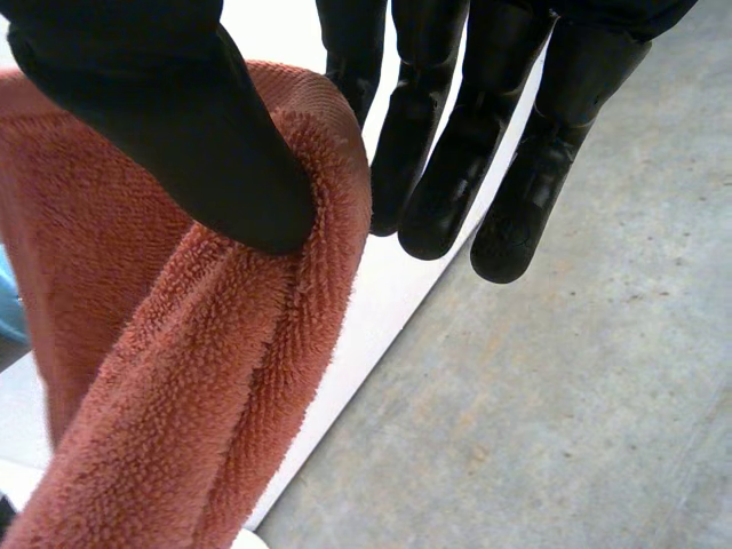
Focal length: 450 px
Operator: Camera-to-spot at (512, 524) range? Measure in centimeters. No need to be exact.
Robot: 67 centimeters
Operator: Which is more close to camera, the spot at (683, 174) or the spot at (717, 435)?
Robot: the spot at (717, 435)
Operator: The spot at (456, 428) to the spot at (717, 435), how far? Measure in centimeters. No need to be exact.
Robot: 38 centimeters
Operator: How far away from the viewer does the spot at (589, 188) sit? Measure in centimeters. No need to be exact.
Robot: 94 centimeters
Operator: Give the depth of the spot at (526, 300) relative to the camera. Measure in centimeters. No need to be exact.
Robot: 87 centimeters
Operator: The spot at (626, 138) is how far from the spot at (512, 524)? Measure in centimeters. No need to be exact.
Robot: 80 centimeters
